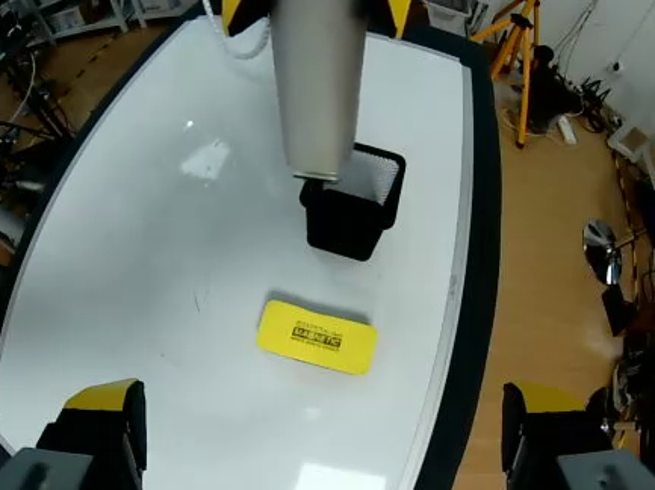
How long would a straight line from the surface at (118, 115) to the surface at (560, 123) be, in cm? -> approx. 223 cm
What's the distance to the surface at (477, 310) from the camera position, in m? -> approx. 0.33 m
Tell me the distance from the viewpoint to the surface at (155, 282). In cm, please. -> approx. 32 cm
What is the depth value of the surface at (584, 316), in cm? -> approx. 113 cm
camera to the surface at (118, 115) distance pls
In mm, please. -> approx. 412 mm
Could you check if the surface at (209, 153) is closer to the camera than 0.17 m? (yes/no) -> no
